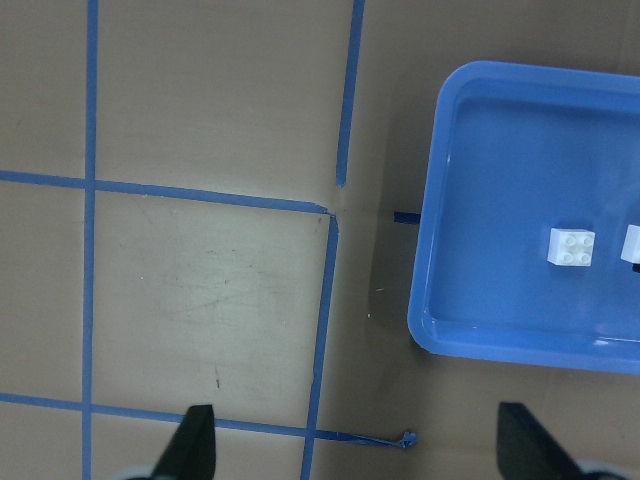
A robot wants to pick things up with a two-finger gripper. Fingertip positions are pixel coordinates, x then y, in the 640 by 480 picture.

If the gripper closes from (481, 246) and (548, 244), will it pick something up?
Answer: No

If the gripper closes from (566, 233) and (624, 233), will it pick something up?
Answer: No

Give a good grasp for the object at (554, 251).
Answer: [[536, 244], [595, 245]]

